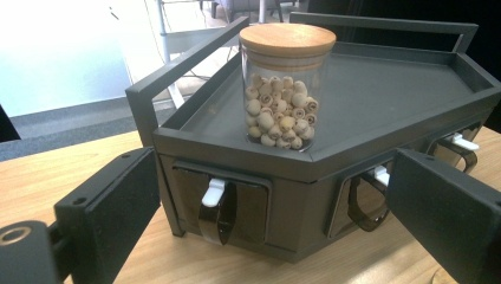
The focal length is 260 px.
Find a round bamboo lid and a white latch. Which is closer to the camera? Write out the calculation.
Round bamboo lid: pixel (291, 40), depth ≈ 16.3 cm
White latch: pixel (214, 192), depth ≈ 19.7 cm
Compare the depths: 16.3 < 19.7
Answer: round bamboo lid
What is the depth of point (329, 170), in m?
0.19
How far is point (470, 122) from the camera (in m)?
0.26
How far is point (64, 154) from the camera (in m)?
0.39
